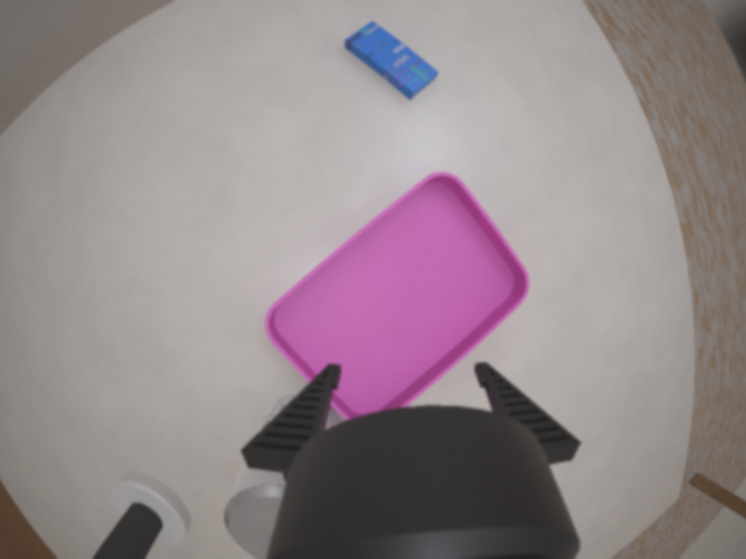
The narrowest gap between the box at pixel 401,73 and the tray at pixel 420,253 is 3 in.
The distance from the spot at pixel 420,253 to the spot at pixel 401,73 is 6 in.
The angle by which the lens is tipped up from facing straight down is 7°.
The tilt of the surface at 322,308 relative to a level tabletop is 0°.
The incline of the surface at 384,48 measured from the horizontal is 0°.
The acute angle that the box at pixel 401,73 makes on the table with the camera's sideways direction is 43°.
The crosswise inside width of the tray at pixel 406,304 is 4 in.
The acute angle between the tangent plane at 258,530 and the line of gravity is 90°.
